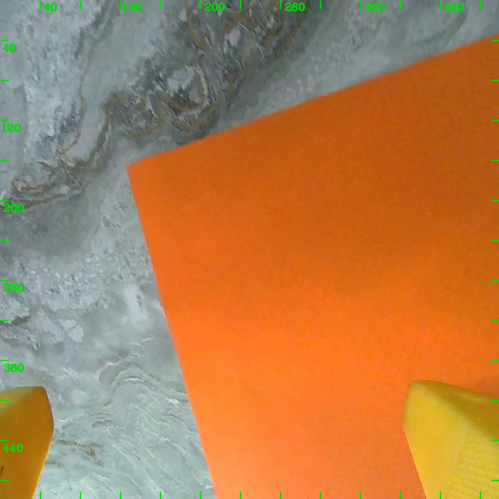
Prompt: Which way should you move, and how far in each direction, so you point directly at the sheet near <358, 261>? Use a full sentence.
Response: The end effector points straight at the sheet near <358, 261> after shifting 3.9 centimeters right and 1.7 centimeters up.

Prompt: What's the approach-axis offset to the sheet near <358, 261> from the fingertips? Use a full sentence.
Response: Moving straight along its axis, the tool tip reaches the level of the sheet near <358, 261> after 3.9 centimeters.

